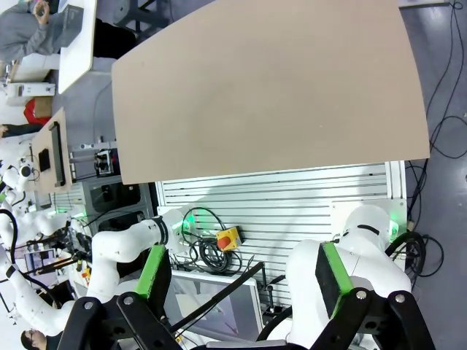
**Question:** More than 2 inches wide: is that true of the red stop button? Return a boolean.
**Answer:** true

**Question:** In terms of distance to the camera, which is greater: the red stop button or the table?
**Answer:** red stop button

